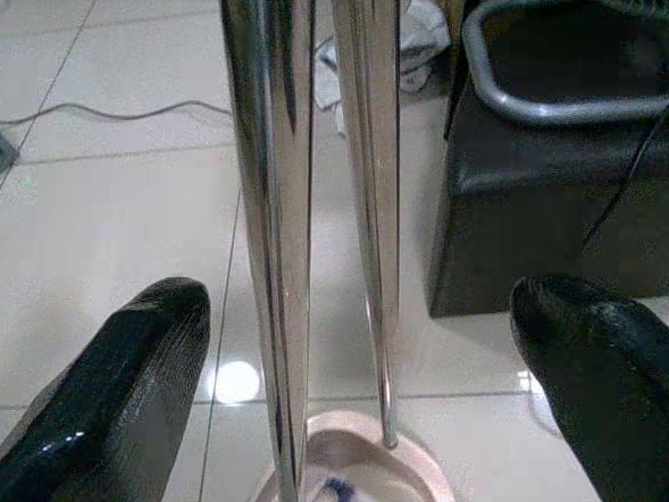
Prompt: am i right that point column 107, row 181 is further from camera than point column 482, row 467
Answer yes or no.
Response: Yes.

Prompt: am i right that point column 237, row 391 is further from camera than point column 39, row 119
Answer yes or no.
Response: No.

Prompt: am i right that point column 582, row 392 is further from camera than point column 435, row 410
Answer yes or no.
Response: No.

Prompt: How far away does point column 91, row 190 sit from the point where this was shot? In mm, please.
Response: 961

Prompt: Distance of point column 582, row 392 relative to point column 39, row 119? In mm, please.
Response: 1328

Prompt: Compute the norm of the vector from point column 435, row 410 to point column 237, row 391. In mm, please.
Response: 298

